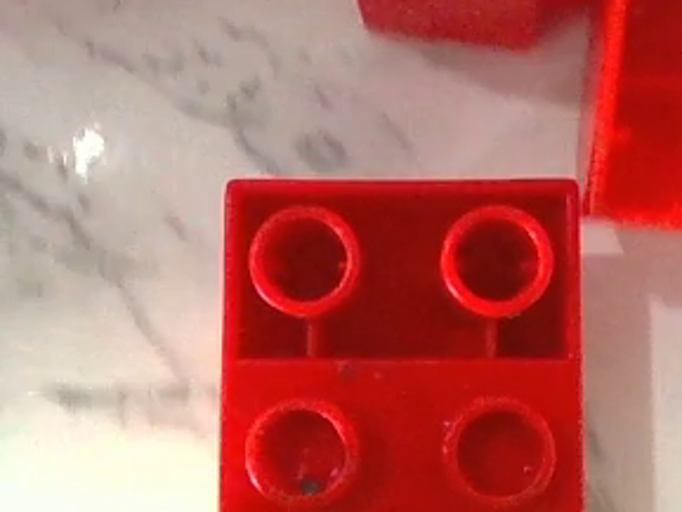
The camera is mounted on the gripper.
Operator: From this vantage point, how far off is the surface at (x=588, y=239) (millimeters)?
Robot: 100 millimeters
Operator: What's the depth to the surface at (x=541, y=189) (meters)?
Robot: 0.079 meters
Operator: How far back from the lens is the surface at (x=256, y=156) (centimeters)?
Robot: 10.7 centimeters
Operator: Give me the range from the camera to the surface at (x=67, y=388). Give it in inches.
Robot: 4.2 inches
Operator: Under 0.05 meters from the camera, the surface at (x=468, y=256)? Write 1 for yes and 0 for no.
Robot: 0
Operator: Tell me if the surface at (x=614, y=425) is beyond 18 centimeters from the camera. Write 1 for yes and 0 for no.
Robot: 0
